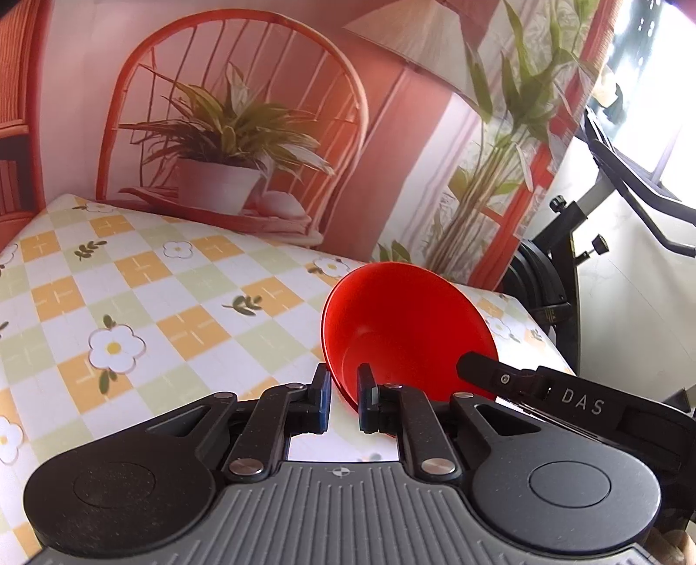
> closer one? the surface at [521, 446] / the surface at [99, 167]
The nearer one is the surface at [521, 446].
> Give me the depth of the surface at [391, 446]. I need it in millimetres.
Estimated at 283 millimeters.
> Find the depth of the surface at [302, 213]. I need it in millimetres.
The surface at [302, 213] sits about 587 millimeters away.
